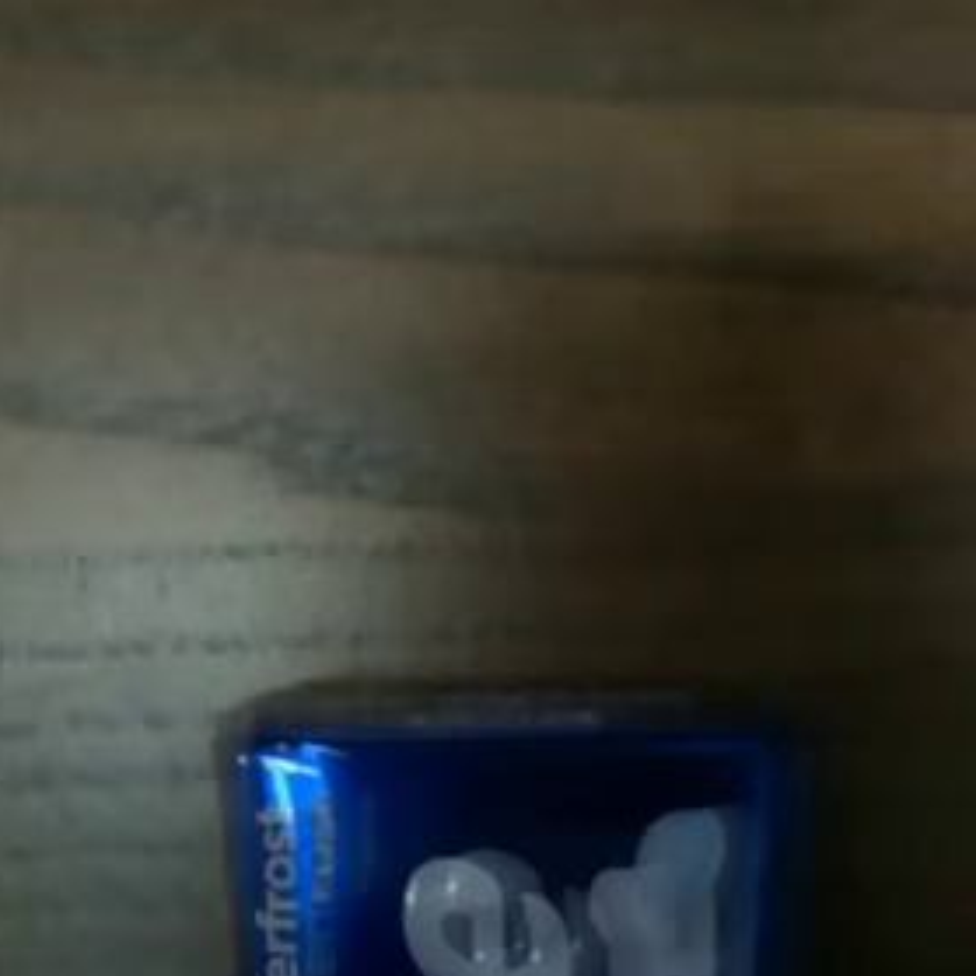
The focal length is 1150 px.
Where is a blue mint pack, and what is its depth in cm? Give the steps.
Pixel: (515, 851)
Edges: (239, 972), (778, 972)
Span in pixels = 778 - 239 = 539 px
True span: about 3.4 cm
Distance from the camera = focal length * true span / span in pixels = 1150 * 3.4 / 539 = 7.3 cm
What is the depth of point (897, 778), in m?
0.10
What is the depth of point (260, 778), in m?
0.07
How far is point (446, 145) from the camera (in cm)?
9.3
